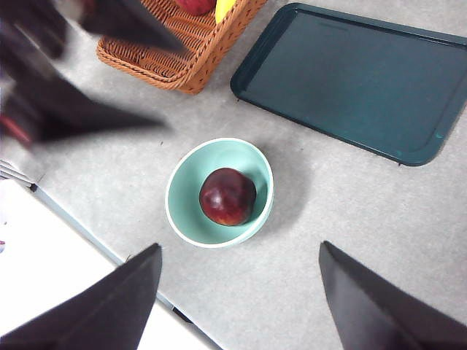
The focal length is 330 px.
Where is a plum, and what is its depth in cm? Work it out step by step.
Position in the image: (228, 195)
Opposite edges: (214, 222), (240, 173)
Size in the image = √((240 − 214)² + (222 − 173)²) = 55 px
Real size ≈ 5.8 cm
Distance from the camera = focal length × real size / size in the image = 330 × 5.8 / 55 = 34.8 cm
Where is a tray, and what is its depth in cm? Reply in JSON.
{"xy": [357, 81], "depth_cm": 39.0}
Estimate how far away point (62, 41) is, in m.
0.216
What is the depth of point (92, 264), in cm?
42.0
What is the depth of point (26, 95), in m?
0.185
